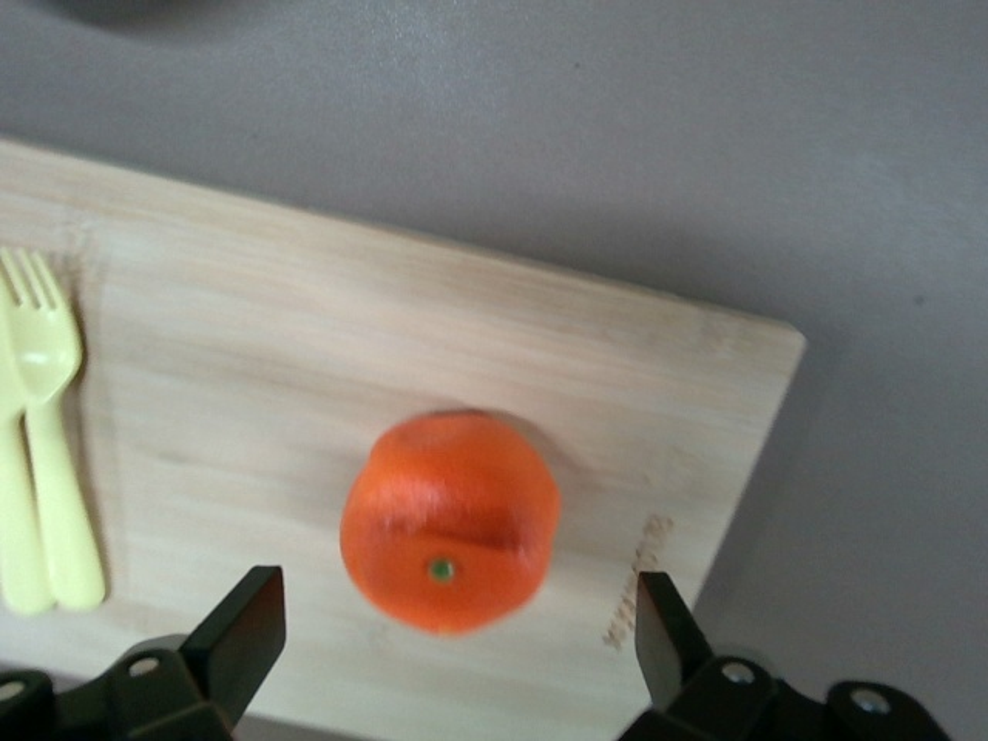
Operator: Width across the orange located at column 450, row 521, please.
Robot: About 2.7 inches.
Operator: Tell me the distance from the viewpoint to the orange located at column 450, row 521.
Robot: The camera is 7.2 inches from the orange located at column 450, row 521.
